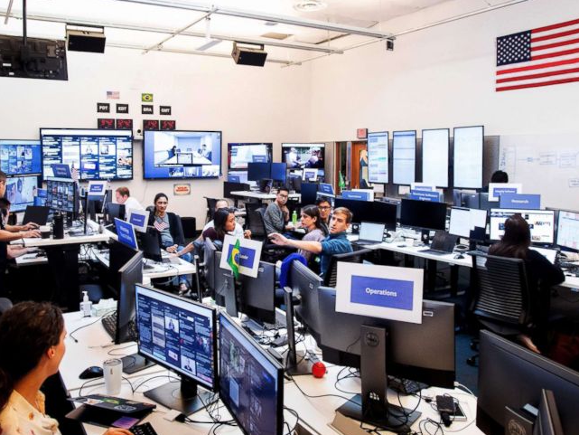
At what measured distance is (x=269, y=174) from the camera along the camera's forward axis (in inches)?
451

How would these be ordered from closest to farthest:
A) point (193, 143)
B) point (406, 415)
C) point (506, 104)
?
point (406, 415) < point (506, 104) < point (193, 143)

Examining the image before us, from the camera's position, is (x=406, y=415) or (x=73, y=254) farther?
(x=73, y=254)

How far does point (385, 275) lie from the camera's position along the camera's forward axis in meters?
2.12

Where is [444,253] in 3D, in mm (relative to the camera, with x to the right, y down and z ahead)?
(1783, 415, 5946)

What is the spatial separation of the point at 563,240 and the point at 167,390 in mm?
4298

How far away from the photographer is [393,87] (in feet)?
33.2

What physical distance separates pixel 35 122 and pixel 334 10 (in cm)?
584

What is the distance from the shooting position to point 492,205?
6375 mm

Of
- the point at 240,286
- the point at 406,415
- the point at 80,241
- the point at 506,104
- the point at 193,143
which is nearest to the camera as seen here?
the point at 406,415

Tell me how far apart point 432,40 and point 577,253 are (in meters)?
5.13

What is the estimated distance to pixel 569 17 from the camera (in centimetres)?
710

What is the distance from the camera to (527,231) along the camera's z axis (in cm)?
401

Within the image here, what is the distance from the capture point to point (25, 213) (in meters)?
7.01

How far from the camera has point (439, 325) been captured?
207cm

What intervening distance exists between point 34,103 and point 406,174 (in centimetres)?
698

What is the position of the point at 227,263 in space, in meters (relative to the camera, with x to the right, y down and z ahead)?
(-0.37, 0.28, 3.15)

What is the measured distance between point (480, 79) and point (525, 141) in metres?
1.36

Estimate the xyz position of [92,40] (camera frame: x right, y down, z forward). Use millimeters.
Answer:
(-2555, -2299, 6893)

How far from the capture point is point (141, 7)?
8.96 metres

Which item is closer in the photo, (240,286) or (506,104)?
(240,286)

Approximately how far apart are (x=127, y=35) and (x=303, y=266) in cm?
921

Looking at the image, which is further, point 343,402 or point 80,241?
point 80,241
